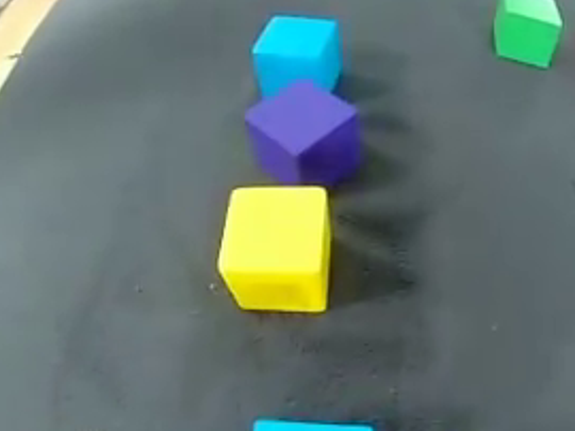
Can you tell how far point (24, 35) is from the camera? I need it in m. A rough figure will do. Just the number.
1.95

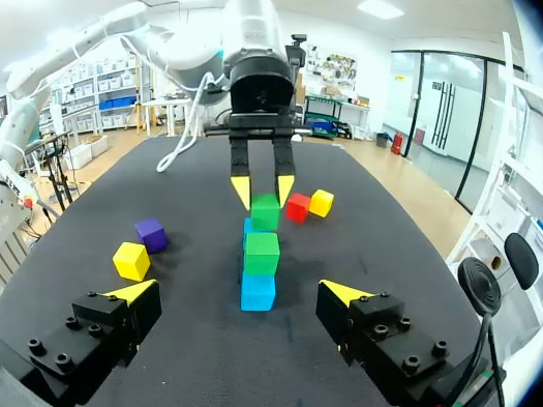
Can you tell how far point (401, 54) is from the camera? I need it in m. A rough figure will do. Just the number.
3.21

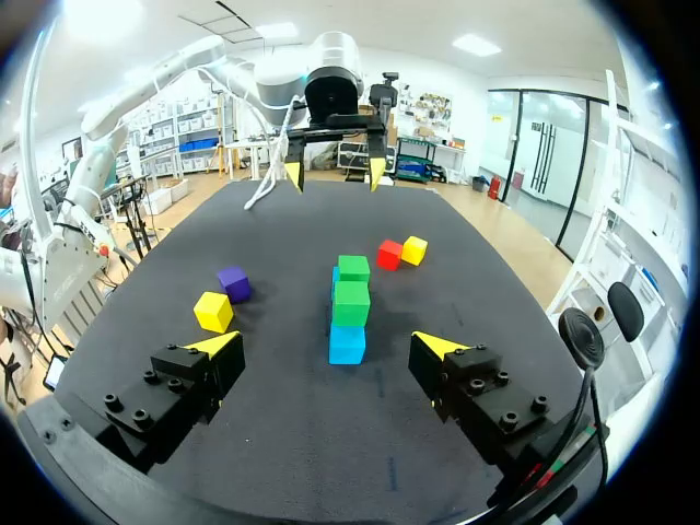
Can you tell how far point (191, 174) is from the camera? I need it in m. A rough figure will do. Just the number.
3.79

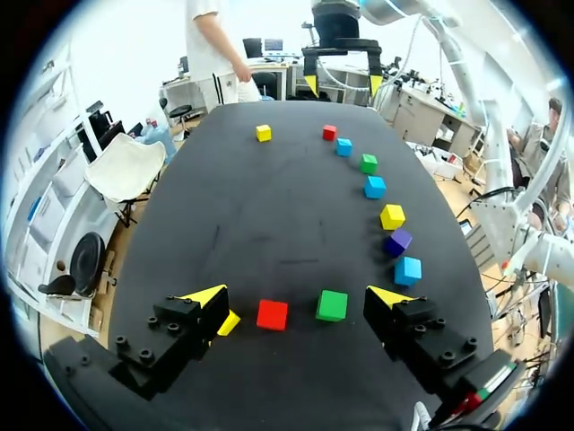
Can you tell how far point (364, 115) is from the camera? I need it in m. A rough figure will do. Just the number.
0.61

